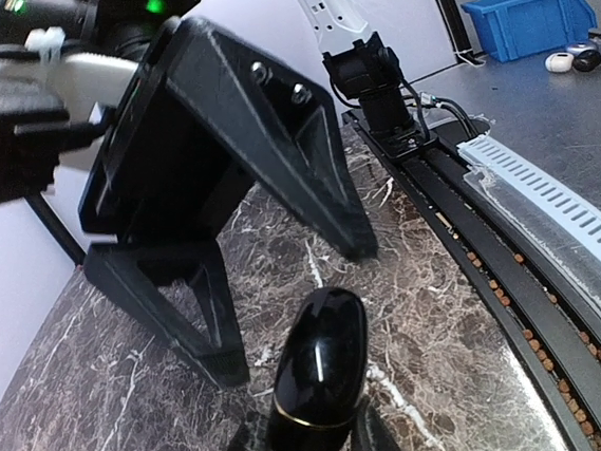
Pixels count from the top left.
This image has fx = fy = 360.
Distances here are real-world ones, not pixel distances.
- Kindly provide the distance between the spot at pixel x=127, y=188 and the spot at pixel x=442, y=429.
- About 19.7 cm.
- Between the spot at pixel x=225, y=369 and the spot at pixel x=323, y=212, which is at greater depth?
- The spot at pixel x=225, y=369.
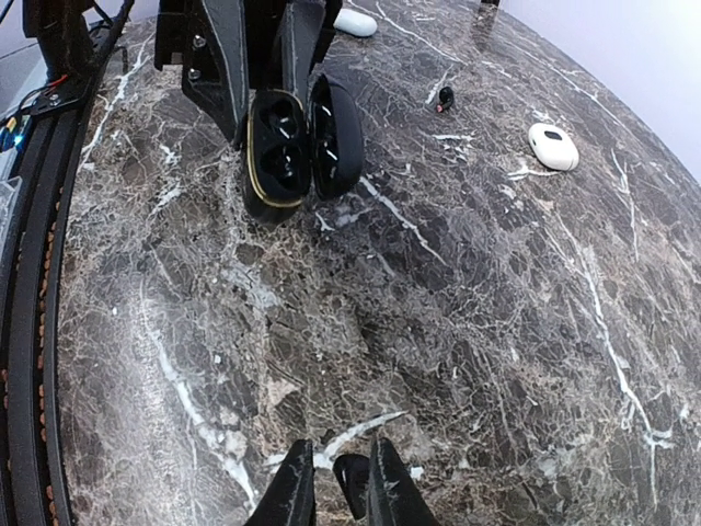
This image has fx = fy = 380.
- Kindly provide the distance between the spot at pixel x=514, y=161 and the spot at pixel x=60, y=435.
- About 38.1 cm.
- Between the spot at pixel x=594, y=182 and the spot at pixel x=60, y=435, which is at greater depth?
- The spot at pixel x=594, y=182.
